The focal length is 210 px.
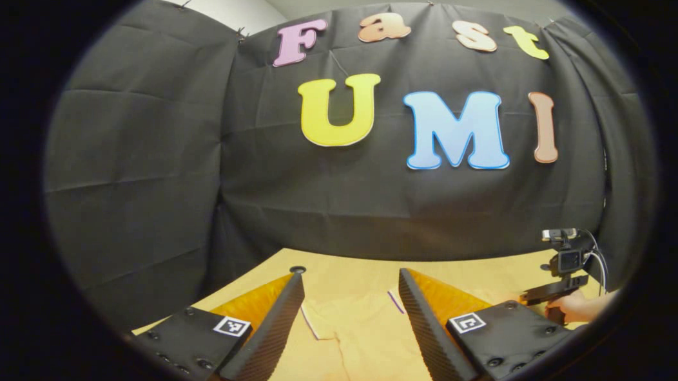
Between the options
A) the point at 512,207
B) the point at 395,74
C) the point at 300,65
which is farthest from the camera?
the point at 300,65

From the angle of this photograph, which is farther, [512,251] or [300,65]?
[300,65]

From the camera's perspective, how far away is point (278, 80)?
86.0 cm

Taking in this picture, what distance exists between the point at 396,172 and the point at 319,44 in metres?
0.820

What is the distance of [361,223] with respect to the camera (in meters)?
0.770

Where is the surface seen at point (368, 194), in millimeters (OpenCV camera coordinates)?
(108, 15, 756)

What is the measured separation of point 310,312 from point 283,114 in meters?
0.869

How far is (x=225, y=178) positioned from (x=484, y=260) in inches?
49.71

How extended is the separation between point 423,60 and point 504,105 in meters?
0.395

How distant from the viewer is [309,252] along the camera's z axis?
0.832 metres

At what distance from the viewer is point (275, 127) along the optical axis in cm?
86.5

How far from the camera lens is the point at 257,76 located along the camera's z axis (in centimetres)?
89.9

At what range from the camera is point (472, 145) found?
620 millimetres

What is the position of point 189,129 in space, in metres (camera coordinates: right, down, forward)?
(-0.794, -0.347, 0.827)

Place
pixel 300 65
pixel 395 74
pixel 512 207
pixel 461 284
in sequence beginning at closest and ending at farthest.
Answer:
pixel 461 284 → pixel 512 207 → pixel 395 74 → pixel 300 65

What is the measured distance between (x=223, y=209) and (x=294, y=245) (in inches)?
18.17

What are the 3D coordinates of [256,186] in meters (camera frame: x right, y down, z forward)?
(-0.383, -0.016, 0.906)

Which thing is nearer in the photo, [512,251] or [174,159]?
[512,251]

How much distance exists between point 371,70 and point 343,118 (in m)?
0.286

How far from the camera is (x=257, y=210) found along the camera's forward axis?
915 millimetres

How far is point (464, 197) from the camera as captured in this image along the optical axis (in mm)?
645

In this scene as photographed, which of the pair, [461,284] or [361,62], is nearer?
[461,284]

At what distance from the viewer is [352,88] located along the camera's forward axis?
75.4 cm
